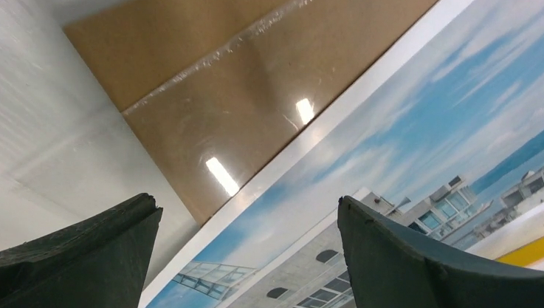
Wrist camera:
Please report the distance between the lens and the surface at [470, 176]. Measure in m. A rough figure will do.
It's about 0.26 metres away.

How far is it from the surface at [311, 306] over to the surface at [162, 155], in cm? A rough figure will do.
Best guess: 25 centimetres.

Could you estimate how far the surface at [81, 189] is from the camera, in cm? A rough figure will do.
16 centimetres, roughly.

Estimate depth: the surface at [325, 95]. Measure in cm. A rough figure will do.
It's roughly 17 centimetres from the lens.

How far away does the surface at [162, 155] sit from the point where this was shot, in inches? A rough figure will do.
The surface at [162, 155] sits about 6 inches away.

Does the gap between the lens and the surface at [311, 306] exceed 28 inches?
no

